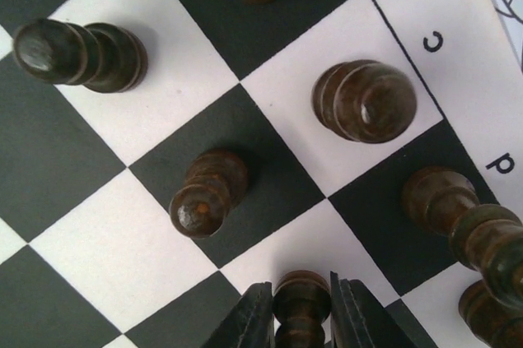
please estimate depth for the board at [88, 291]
10.1 centimetres

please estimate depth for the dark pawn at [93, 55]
6.5 centimetres

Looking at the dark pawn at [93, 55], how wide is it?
1.0 centimetres

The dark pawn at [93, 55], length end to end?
2.7 centimetres

